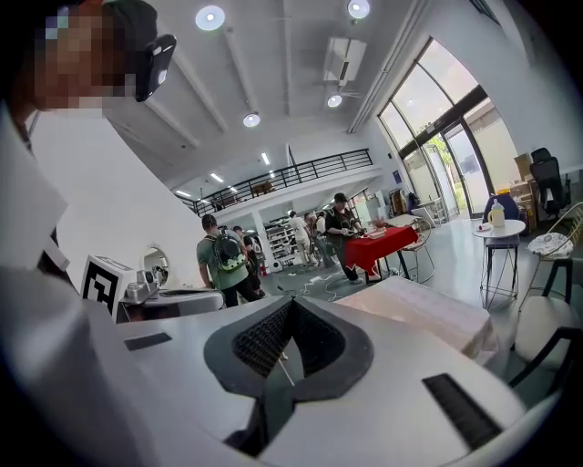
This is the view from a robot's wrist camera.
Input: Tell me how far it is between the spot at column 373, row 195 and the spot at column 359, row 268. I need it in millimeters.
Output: 3964
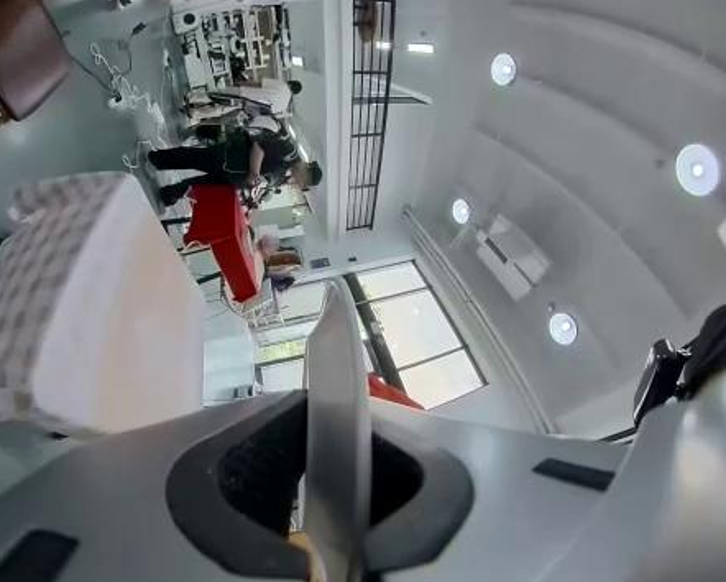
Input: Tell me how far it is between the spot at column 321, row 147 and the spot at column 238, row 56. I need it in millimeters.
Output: 2401
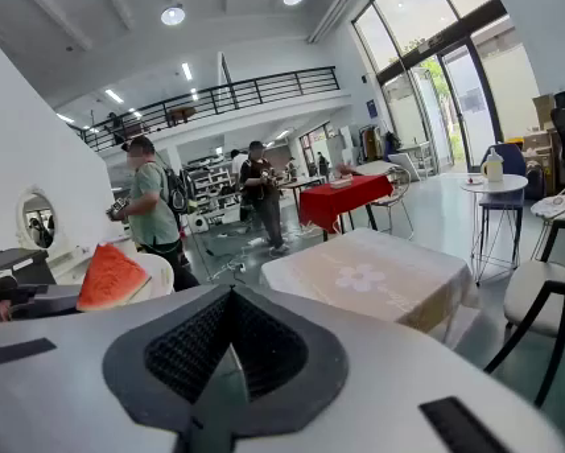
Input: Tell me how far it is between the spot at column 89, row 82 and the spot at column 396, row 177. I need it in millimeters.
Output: 8711
